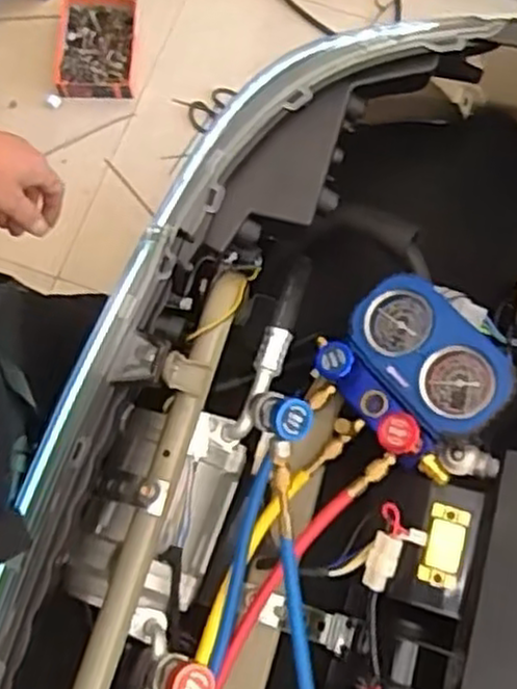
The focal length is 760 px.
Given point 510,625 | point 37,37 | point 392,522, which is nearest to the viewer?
point 510,625

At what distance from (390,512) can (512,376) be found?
15.0 centimetres

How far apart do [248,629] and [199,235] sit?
32.8cm

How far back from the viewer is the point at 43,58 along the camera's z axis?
157.4 cm

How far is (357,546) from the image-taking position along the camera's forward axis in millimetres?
650

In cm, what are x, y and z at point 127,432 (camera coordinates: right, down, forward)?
(-11.4, 7.6, 67.8)

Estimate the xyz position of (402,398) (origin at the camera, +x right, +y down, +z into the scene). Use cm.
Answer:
(12.3, 4.5, 65.5)

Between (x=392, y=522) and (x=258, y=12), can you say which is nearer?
(x=392, y=522)

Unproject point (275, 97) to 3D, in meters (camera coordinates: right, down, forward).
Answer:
(0.015, -0.224, 0.671)

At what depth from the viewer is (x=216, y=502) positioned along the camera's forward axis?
0.681 metres

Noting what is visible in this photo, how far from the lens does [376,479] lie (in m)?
0.658

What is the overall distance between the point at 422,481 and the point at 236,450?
6.33 inches

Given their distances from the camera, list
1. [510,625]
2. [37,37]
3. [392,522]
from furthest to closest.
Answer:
1. [37,37]
2. [392,522]
3. [510,625]

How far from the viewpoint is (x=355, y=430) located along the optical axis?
0.672 m

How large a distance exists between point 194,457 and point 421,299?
0.796 feet

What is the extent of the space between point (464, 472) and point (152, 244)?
1.083ft

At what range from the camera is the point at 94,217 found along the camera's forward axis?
152.8cm

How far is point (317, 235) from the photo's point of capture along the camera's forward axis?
76.6 centimetres

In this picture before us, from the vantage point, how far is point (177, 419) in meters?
0.606

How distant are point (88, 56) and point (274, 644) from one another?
4.240 ft

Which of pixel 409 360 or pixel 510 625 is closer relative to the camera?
pixel 510 625

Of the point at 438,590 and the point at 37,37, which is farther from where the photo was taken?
the point at 37,37

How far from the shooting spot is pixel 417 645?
658mm
